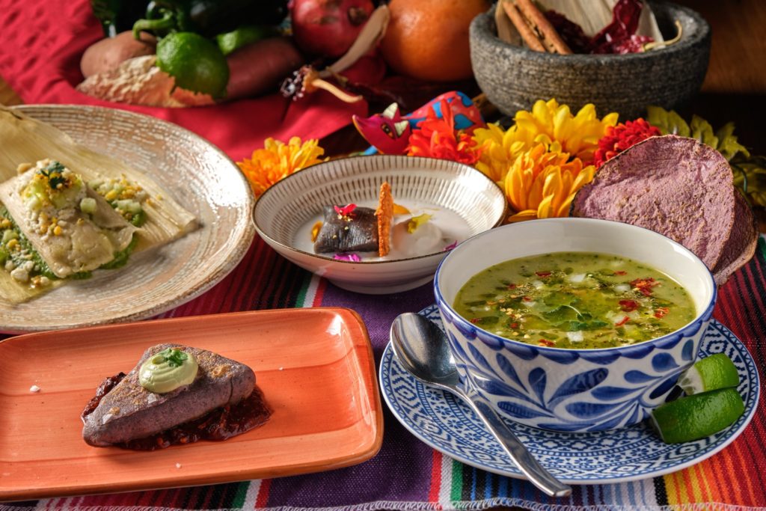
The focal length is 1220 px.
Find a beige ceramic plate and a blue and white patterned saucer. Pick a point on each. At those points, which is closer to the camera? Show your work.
Beige ceramic plate: pixel (361, 187), depth ≈ 94.0 cm
Blue and white patterned saucer: pixel (560, 447), depth ≈ 65.5 cm
Compare the depths: 65.5 < 94.0
Closer: blue and white patterned saucer
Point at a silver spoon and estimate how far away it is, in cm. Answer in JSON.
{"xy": [444, 375], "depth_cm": 70.5}
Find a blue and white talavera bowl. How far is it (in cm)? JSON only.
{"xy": [571, 370], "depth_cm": 63.3}
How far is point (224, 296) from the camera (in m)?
0.874
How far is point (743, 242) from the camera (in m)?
0.781
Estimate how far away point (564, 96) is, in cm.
103.2
